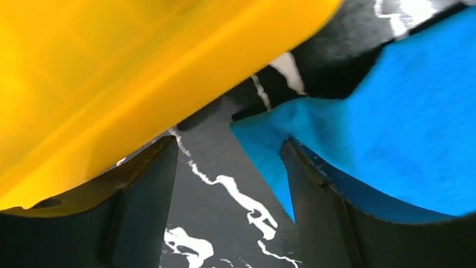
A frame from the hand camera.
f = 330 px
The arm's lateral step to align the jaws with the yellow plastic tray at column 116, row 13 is 0.05 m to the left.
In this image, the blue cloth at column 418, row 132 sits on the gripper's right.
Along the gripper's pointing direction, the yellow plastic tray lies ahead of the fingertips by 0.03 m.
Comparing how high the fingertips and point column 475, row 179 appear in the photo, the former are higher.
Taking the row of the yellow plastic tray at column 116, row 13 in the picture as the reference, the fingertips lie below it.
